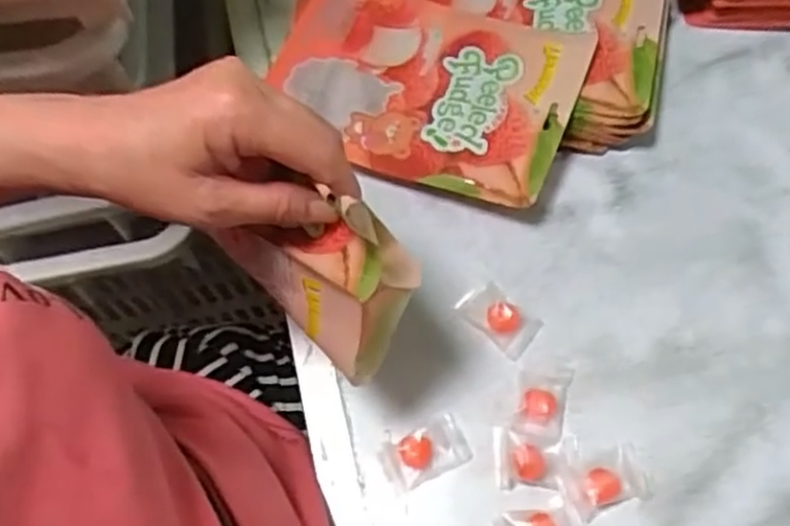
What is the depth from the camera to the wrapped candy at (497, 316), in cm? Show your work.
Edges: (466, 293), (529, 344)
Physical size across the view ~ 5.4 cm
Size in pixels = sqrt((529 - 466)**2 + (344 - 293)**2) = 81 px
Focal length ~ 740 px
Depth = focal length * physical size / size in pixels = 740 * 5.4 / 81 = 49.3 cm
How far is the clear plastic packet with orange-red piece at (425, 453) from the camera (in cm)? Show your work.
Edges: (384, 471), (462, 432)
Physical size across the view ~ 5.4 cm
Size in pixels = sqrt((462 - 384)**2 + (471 - 432)**2) = 87 px
Depth = focal length * physical size / size in pixels = 740 * 5.4 / 87 = 45.9 cm
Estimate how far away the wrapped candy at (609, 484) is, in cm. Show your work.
Edges: (568, 501), (638, 470)
Physical size across the view ~ 4.6 cm
Size in pixels = sqrt((638 - 568)**2 + (501 - 470)**2) = 77 px
Depth = focal length * physical size / size in pixels = 740 * 4.6 / 77 = 44.2 cm
